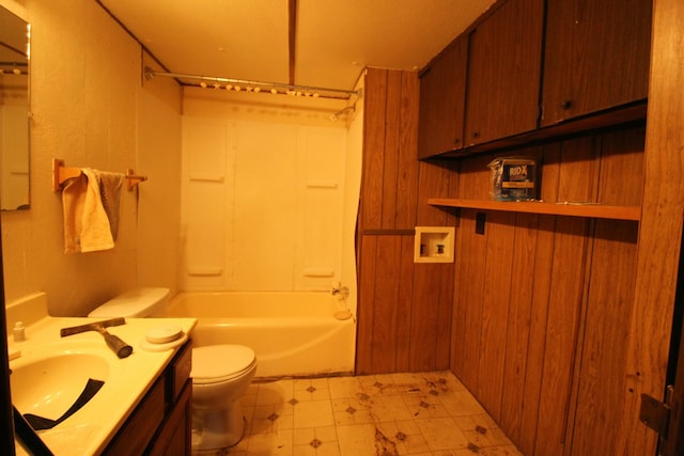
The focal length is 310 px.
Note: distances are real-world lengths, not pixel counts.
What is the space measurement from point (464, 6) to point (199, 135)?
226 cm

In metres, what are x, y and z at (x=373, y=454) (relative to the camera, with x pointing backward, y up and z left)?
(-1.66, -1.20, -0.17)

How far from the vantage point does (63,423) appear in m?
0.73

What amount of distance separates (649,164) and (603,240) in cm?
74

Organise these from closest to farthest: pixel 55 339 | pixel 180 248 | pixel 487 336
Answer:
pixel 55 339 < pixel 487 336 < pixel 180 248

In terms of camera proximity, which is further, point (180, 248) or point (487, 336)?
point (180, 248)

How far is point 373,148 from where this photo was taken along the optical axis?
2268mm

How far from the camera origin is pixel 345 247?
115 inches

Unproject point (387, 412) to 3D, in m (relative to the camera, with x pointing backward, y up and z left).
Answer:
(-1.98, -1.17, -0.29)

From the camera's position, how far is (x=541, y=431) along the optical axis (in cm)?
157

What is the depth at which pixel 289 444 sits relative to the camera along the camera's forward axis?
1.71 m

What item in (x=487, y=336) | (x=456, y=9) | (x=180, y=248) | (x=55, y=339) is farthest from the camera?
(x=180, y=248)

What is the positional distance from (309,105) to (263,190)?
35.7 inches

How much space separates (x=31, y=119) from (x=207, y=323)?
1528mm

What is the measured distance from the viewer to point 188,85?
2.74 meters

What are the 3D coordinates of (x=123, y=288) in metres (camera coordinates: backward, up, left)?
(-1.92, -0.37, 1.33)

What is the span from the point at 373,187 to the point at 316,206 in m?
0.88

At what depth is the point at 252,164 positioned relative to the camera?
291cm

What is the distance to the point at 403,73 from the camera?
7.48 feet

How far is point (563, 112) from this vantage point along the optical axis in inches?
45.4

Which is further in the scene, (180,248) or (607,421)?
(180,248)

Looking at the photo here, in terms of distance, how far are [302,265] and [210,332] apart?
106 cm
